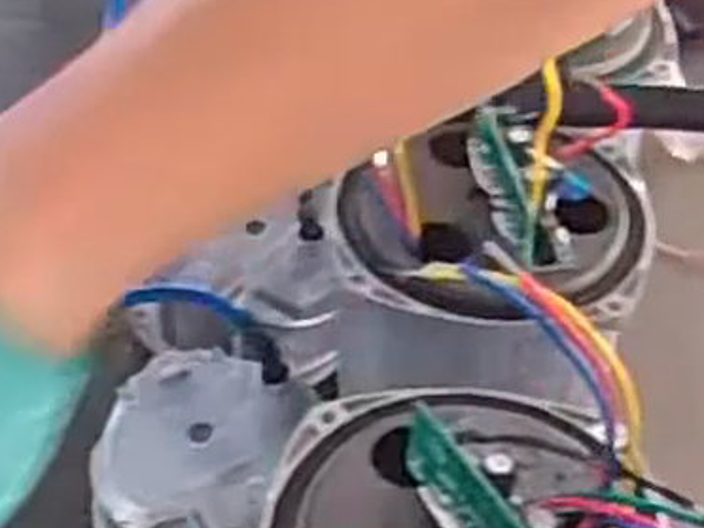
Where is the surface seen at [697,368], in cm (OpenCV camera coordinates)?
(59.1, 17.8, 223.0)

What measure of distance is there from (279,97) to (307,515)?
171mm

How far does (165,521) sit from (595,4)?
14.67 inches

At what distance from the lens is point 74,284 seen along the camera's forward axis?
1.004 ft

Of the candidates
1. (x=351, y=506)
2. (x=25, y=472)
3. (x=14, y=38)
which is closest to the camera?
(x=25, y=472)

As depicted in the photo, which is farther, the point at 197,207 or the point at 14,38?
the point at 14,38

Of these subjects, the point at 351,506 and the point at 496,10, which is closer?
the point at 496,10

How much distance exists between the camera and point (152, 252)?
0.318 meters

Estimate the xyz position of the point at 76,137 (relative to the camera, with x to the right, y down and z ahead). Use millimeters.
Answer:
(-63, -29, 312)

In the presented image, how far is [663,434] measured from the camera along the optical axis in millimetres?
2242

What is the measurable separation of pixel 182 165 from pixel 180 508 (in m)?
0.350

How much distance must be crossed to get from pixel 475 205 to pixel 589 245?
0.053 metres

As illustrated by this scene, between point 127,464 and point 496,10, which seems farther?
point 127,464

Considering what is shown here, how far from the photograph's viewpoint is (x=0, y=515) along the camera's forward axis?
1.015 ft

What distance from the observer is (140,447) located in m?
0.661

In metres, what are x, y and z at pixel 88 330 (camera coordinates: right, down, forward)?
(-0.060, 0.015, 0.308)

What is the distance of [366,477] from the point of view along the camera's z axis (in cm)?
45.0

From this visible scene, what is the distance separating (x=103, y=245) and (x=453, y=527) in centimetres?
17.2

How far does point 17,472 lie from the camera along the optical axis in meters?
0.307

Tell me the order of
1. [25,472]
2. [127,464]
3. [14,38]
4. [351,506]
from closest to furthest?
[25,472] → [351,506] → [127,464] → [14,38]

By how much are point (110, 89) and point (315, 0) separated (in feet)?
0.170

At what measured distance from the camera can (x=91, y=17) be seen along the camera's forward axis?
1.136 meters

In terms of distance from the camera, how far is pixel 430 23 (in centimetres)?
33.1
